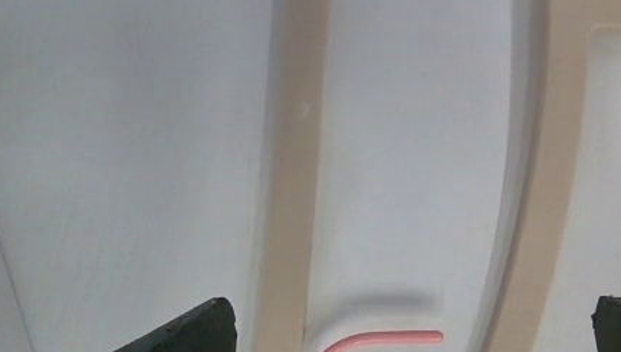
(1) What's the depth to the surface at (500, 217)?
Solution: Approximately 22.7 cm
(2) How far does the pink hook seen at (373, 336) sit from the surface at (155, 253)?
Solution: Approximately 8.4 cm
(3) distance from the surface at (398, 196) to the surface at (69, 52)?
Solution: Approximately 13.4 cm
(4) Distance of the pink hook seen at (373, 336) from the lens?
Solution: Approximately 21.9 cm
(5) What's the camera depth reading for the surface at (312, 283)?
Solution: Approximately 22.6 cm
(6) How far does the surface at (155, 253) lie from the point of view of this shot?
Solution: Approximately 23.3 cm
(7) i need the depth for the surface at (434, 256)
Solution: Approximately 22.5 cm
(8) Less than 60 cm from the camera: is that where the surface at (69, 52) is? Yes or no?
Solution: Yes
